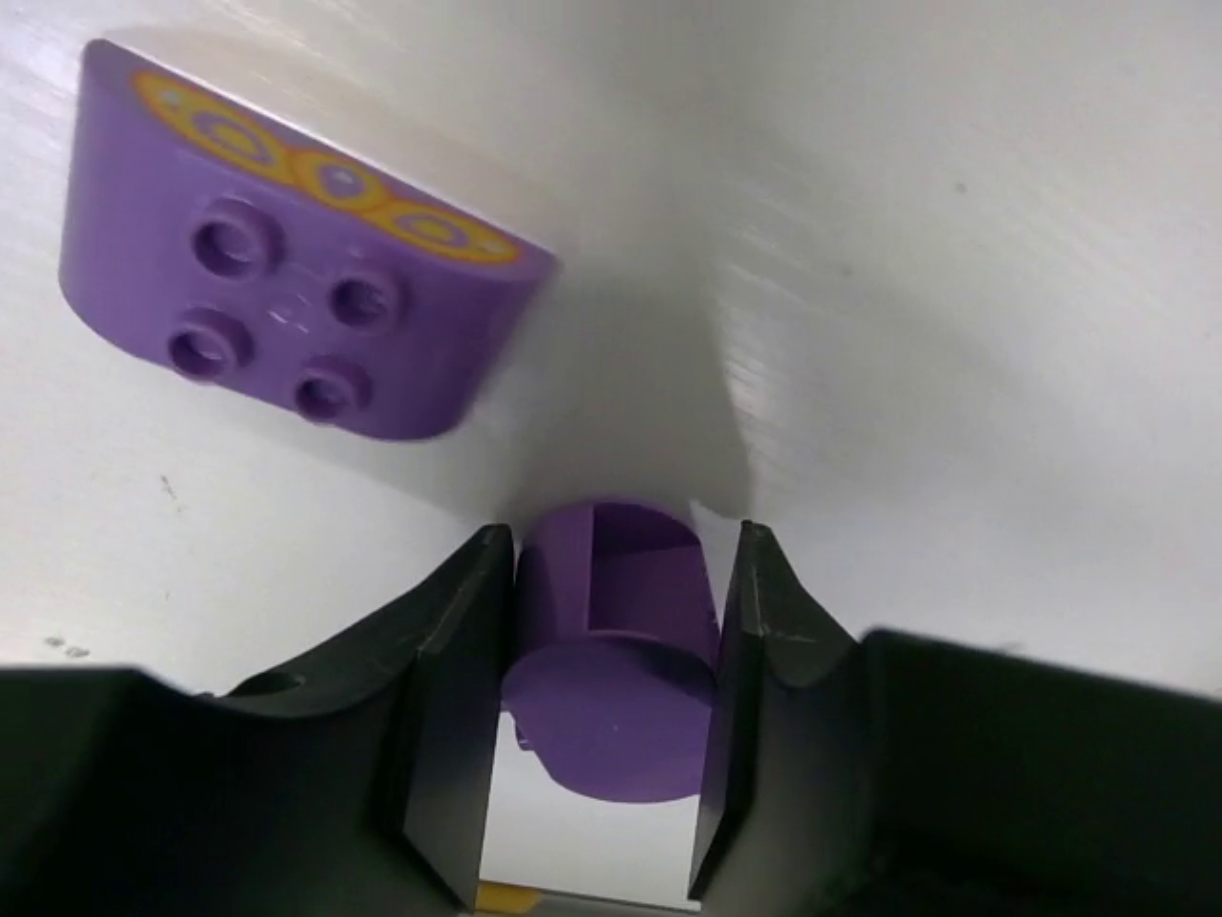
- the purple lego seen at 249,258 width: 3 cm
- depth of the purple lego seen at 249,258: 9 cm
